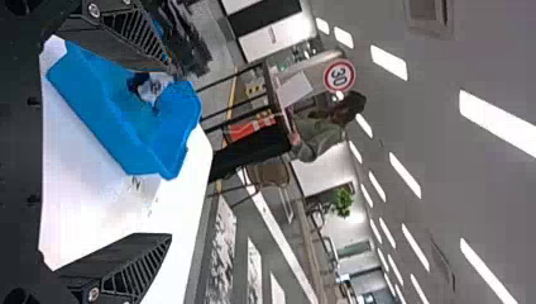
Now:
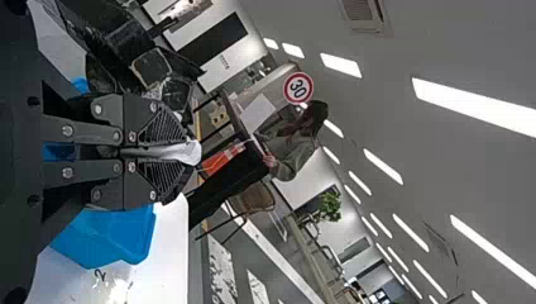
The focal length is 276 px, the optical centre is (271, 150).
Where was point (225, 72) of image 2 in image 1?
[271, 46]
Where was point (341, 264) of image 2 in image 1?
[338, 259]
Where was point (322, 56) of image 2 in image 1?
[373, 49]
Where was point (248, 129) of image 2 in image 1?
[281, 103]
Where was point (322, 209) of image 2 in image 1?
[334, 202]
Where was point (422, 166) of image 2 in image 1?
[446, 184]
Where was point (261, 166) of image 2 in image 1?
[284, 142]
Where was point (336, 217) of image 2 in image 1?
[345, 213]
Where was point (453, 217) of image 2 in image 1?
[463, 241]
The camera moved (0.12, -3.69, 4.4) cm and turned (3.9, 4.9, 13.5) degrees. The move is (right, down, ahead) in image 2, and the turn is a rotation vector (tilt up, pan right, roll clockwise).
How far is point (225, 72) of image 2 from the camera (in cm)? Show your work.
Match in image 1: (271, 46)
Lens distortion: small
Corrected for the turn = (271, 46) rotated by (-3.9, -4.9, -13.5) degrees = (226, 72)
Parallax in x = 226 - 225 = 1 px, too small to triangulate
Estimated depth ≈ 694.5 cm
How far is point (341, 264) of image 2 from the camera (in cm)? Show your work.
Match in image 1: (338, 259)
Lens distortion: small
Corrected for the turn = (338, 259) rotated by (-3.9, -4.9, -13.5) degrees = (341, 262)
Parallax in y = 262 - 264 = -2 px, too small to triangulate
Estimated depth ≈ 729.0 cm
